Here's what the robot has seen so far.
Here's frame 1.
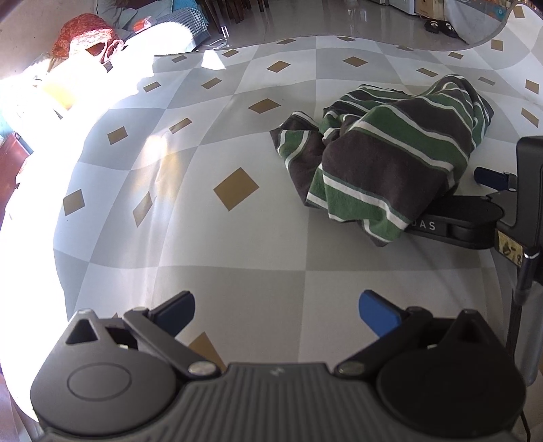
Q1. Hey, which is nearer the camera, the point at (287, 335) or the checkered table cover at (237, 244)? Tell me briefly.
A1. Pretty sure it's the point at (287, 335).

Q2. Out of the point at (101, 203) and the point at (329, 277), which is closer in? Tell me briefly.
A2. The closer one is the point at (329, 277).

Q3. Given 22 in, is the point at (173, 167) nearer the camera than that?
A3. Yes

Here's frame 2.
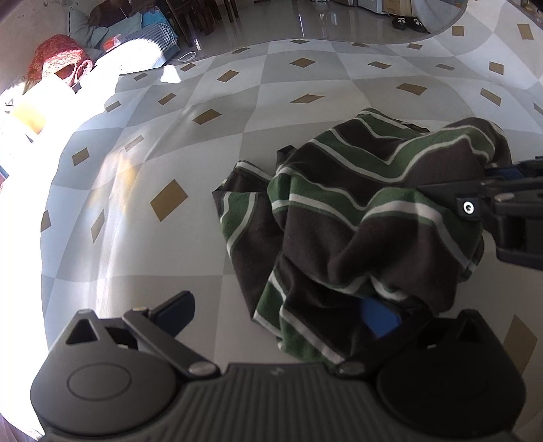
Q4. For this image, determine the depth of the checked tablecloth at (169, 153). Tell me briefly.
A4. Close to 13.1 in.

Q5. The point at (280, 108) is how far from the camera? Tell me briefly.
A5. Close to 13.6 in.

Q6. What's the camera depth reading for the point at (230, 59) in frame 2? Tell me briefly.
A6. About 21.7 in from the camera.

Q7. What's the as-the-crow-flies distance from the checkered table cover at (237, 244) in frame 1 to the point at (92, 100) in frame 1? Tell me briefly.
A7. Just about 25.5 in.

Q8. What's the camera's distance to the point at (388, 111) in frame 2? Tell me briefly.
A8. 11.1 in.

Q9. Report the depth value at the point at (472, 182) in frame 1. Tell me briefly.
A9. 8.8 in, roughly.

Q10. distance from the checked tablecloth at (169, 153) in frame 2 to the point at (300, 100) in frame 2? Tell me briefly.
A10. 8.4 in

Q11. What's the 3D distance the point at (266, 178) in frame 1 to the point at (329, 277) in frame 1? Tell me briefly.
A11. That's roughly 5.2 in.

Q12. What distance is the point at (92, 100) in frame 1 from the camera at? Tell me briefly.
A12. That's 19.0 in.

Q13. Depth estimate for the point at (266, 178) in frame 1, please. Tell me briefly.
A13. Looks like 11.0 in.

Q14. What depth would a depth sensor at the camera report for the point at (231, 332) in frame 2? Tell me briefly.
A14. About 7.3 in from the camera.

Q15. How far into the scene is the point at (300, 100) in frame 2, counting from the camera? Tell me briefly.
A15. 13.9 in from the camera.

